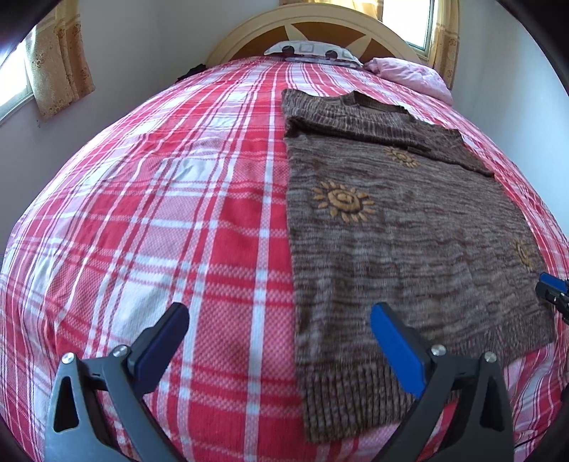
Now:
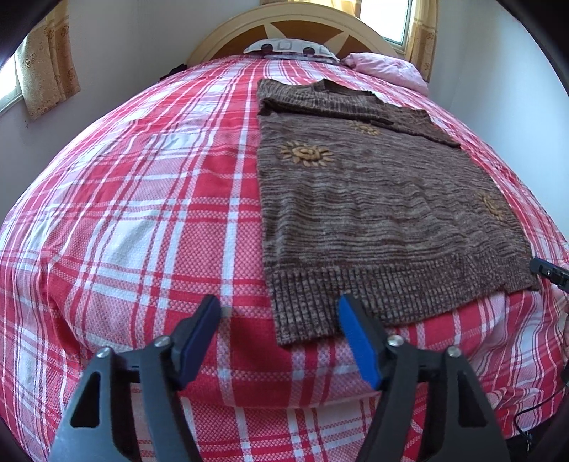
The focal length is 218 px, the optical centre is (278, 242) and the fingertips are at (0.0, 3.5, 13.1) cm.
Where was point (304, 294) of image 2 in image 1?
[336, 398]
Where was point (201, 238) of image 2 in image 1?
[223, 323]
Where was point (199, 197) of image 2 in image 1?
[219, 265]
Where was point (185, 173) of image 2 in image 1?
[200, 224]
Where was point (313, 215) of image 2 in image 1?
[353, 298]
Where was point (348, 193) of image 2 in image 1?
[392, 263]
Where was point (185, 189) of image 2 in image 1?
[201, 248]
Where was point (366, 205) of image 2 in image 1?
[410, 281]
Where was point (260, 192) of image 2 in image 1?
[292, 264]
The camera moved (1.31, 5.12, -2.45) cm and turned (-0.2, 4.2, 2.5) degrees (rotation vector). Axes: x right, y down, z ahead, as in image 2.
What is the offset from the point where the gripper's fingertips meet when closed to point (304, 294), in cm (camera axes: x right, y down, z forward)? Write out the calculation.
Same point in image 1: (336, 398)
Lens distortion: too large to triangulate
Depth by eye ≈ 11.6 cm
Right of the camera = (x − centre x) × depth / focal length = (304 − 278) × 11.6 / 218 = 1.4 cm
Down from the camera = (y − centre y) × depth / focal length = (294 − 242) × 11.6 / 218 = 2.8 cm
Offset = (right, down, depth) − fingertips = (1.4, 2.8, 11.6) − (0.0, 3.5, 13.1) = (1.4, -0.7, -1.5) cm
Would closing now pinch that exact spot? yes
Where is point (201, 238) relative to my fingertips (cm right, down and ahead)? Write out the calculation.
Same point in image 1: (223, 323)
Lens distortion: small
Without the rotation = (223, 323) rotated by (0.2, -4.2, -2.5) degrees = (209, 327)
Disparity in y = 327 − 238 = 89 px
Pixels from centre = 327 − 242 = 85 px
Depth = (focal length × move down − pixels from centre × move ahead) / disparity = (218 × 5.12 − 85 × (-2.45)) / 89 = (1116.16 − (-208.25)) / 89 = 1324.41 / 89 = 14.9 cm
Right of the camera ≈ -5.5 cm
Down from the camera ≈ -0.2 cm
Offset = (right, down, depth) − fingertips = (-5.5, -0.2, 14.9) − (0.0, 3.5, 13.1) = (-5.5, -3.7, 1.8) cm
Would closing now pinch that exact spot? no
